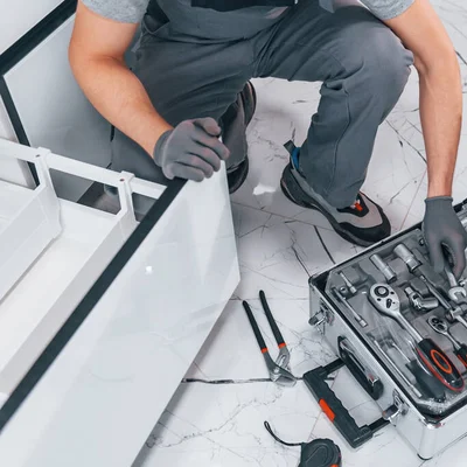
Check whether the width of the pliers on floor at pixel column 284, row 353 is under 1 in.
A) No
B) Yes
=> A)
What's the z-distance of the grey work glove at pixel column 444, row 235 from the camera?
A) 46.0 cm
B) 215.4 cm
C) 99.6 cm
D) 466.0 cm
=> B)
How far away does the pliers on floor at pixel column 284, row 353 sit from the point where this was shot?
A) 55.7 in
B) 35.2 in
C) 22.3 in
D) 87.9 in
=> D)
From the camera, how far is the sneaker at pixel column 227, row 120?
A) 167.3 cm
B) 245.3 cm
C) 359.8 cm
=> B)
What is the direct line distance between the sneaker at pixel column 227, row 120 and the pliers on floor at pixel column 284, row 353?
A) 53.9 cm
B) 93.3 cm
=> A)
